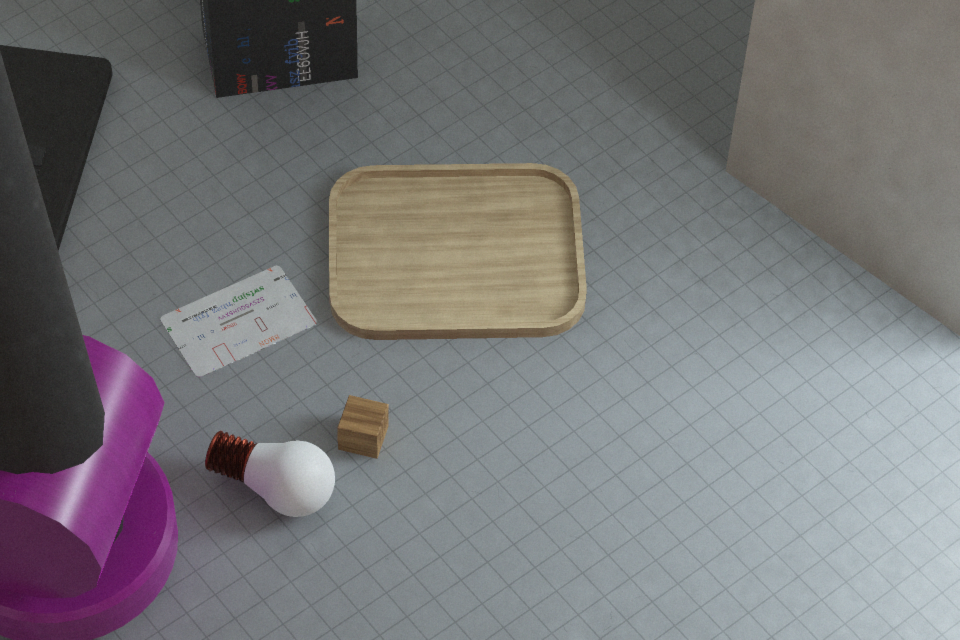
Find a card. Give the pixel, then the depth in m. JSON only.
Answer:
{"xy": [238, 321], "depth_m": 1.549}

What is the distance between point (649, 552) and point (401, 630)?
0.157 m

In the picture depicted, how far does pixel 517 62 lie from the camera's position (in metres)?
1.686

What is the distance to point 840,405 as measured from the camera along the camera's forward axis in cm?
152.6

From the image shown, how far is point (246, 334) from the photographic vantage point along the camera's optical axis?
1544 millimetres

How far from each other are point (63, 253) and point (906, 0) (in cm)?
56.2

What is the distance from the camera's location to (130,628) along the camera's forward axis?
1.420 meters

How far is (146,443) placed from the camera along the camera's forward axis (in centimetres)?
138.3

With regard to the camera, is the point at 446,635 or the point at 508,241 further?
the point at 508,241

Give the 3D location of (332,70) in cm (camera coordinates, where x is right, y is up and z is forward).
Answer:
(-10.0, 17.0, 166.1)

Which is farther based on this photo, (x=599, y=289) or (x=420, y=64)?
(x=420, y=64)

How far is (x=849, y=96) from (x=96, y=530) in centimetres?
52.8

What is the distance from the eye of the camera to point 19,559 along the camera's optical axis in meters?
1.352

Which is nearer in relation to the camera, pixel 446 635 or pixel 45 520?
pixel 45 520

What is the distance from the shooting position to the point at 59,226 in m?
1.577

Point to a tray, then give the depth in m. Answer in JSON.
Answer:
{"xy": [456, 251], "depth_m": 1.584}

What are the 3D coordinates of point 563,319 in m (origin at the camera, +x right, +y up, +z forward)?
(0.053, 0.000, 1.546)

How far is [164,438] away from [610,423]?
275 mm

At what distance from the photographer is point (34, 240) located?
3.911 feet
